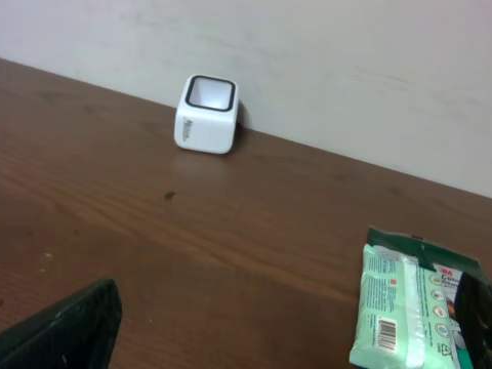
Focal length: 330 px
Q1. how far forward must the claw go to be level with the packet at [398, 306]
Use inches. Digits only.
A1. 5.8

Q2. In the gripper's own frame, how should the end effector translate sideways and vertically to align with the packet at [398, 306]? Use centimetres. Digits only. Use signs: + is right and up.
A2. [10.0, -14.7]

